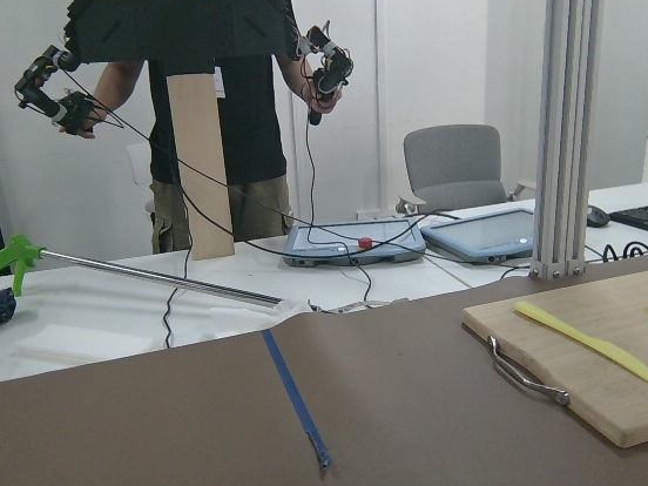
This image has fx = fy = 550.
Question: which one is more distant the spot at (458, 310) or the spot at (69, 290)
Answer: The spot at (69, 290)

Question: Guess how far the spot at (14, 261) is from the lens. (in centimeters)
Answer: 107.0 centimeters

Question: quick q: the spot at (4, 35) under 400 centimeters from the cam?
Answer: Yes

Question: Now find how far the spot at (410, 406) is from the spot at (330, 248). (in centimeters)
Answer: 67.1 centimeters

Question: the depth at the spot at (410, 406) in centimeters?
Answer: 47.9 centimeters

